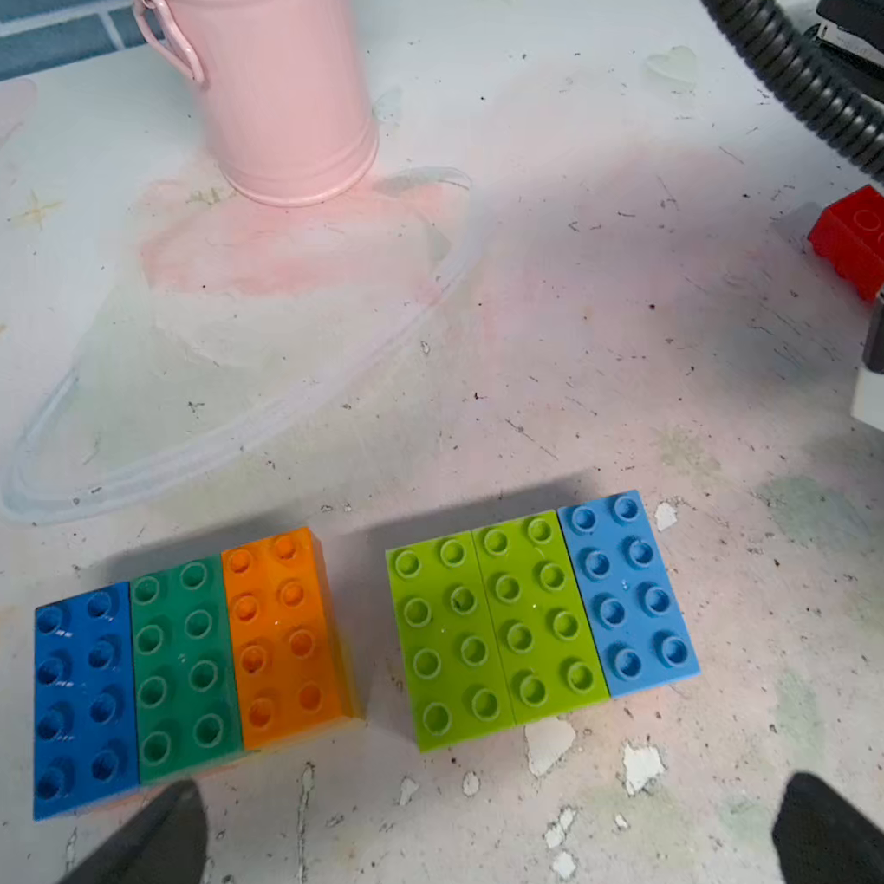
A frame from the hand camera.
Q: If the robot turns its camera a little to the left, does the orange brick at x=288, y=646 move toward the middle of the view?
A) yes
B) no
A: A
Q: During a left-to-right gripper sweep in the camera's view, is the green brick at x=178, y=602 reached after or before the gripper's present spot?
A) before
B) after
A: A
Q: Someone sees this photo directly on a screen. Which half, left or right, should they look at to find the green brick at x=178, y=602?
A) left
B) right
A: A
